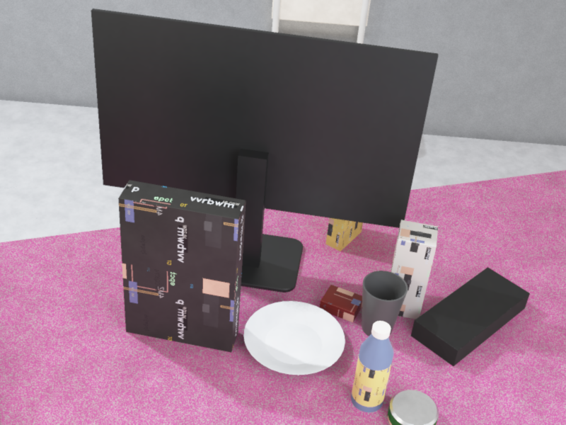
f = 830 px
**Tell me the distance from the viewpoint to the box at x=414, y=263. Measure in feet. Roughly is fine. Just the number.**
5

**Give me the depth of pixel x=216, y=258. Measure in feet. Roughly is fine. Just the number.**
5

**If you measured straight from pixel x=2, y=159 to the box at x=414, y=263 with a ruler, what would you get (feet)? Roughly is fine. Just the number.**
8

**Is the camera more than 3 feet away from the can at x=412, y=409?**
yes

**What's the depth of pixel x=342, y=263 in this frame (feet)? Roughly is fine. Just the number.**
6

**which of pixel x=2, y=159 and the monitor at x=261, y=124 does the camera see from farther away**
pixel x=2, y=159

